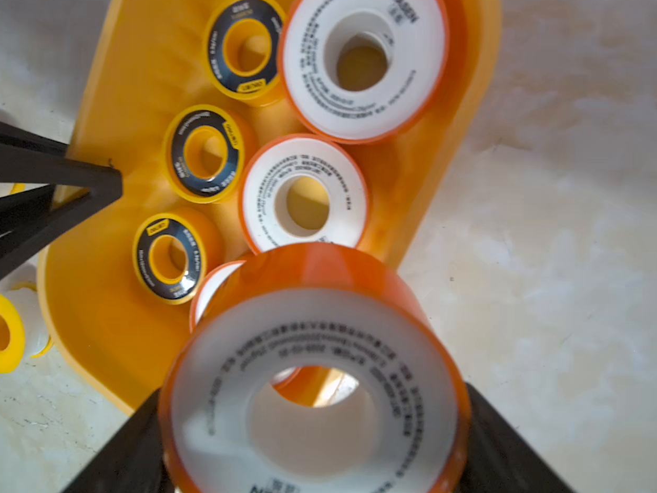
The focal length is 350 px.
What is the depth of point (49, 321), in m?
0.192
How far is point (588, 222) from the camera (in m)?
0.177
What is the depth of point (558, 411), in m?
0.187
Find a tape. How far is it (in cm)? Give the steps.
Pixel: (366, 32)
Opposite edges: (281, 48), (447, 48)
Apparent size = 447 - 281 = 166 px
Real size ~ 7.2 cm
Depth = focal length * real size / apparent size = 350 * 7.2 / 166 = 15.2 cm
